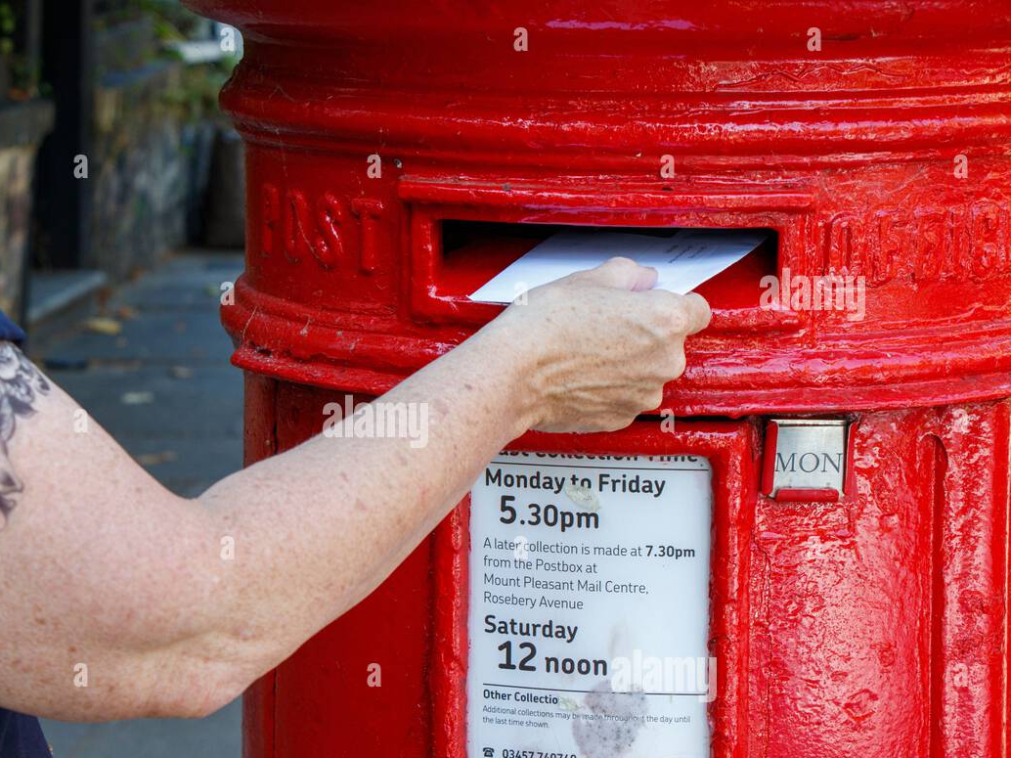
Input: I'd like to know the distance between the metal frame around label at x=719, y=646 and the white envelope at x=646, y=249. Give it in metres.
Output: roughly 0.26 m
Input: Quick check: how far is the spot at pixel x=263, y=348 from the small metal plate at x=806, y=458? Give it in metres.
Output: roughly 0.37 m
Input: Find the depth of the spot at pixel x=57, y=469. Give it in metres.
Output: roughly 1.28 m
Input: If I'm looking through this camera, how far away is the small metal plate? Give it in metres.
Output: roughly 1.57 m
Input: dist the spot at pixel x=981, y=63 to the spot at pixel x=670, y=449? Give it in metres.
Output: roughly 0.31 m
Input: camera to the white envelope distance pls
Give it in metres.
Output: roughly 1.60 m
